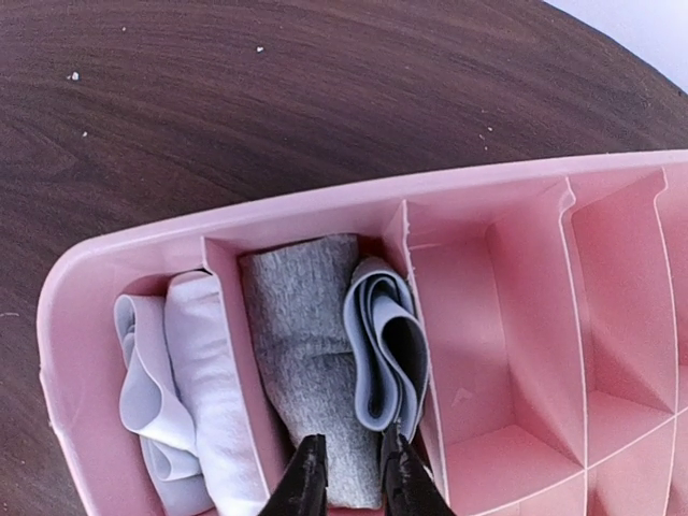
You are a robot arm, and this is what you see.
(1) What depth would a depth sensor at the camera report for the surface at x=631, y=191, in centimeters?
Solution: 13.7
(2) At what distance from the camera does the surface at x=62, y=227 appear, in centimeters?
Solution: 17.3
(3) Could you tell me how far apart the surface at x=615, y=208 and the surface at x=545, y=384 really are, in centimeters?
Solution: 9.4
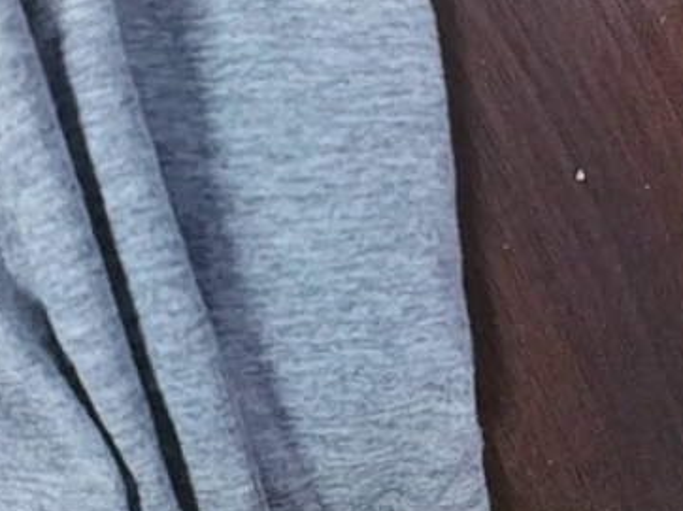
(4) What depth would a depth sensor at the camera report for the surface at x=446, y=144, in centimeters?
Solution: 10.2
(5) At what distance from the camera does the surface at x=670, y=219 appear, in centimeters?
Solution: 12.0
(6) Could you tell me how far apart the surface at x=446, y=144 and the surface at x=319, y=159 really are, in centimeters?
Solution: 2.1
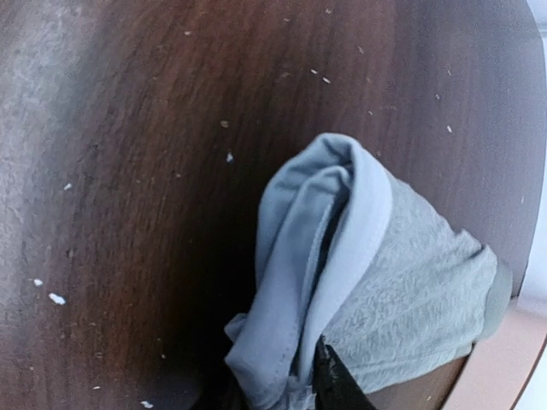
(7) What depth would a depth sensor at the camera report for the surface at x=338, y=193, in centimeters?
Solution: 8.2
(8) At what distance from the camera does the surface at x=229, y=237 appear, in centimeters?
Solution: 8.7
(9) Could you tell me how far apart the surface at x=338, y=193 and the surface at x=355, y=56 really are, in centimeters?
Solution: 5.9
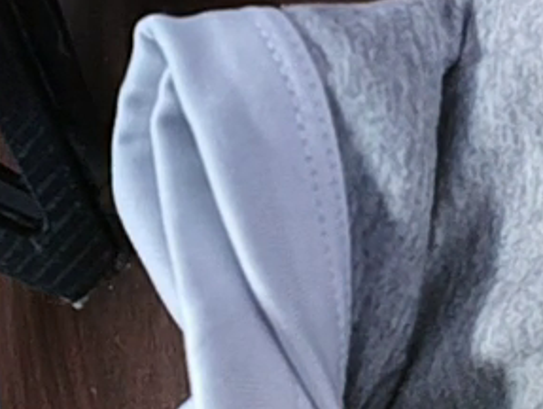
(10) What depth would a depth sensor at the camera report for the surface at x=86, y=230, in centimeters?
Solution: 11.8
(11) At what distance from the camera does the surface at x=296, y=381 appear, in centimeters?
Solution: 7.8
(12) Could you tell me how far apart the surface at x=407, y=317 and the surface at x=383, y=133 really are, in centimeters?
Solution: 2.9
